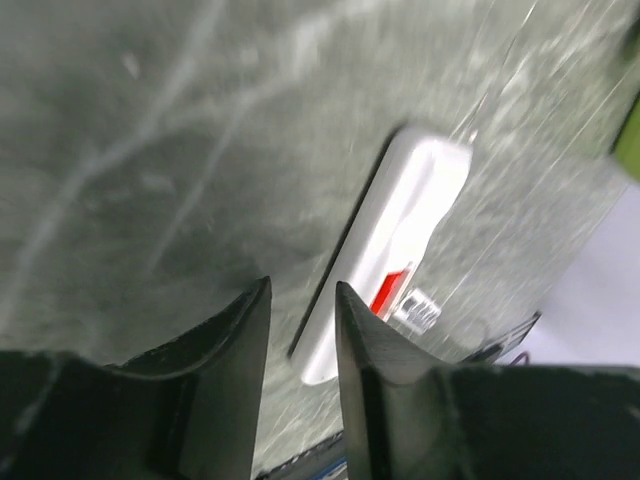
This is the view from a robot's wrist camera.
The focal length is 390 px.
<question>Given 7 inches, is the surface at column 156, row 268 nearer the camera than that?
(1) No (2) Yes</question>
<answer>2</answer>
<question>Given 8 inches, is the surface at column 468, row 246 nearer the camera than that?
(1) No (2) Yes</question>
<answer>1</answer>
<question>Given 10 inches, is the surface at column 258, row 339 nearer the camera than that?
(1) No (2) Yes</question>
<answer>2</answer>
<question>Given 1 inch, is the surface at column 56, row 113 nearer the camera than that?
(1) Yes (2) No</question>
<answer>2</answer>
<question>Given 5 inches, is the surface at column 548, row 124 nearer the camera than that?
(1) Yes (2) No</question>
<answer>2</answer>
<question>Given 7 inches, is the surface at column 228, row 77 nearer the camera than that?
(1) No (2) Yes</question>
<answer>2</answer>
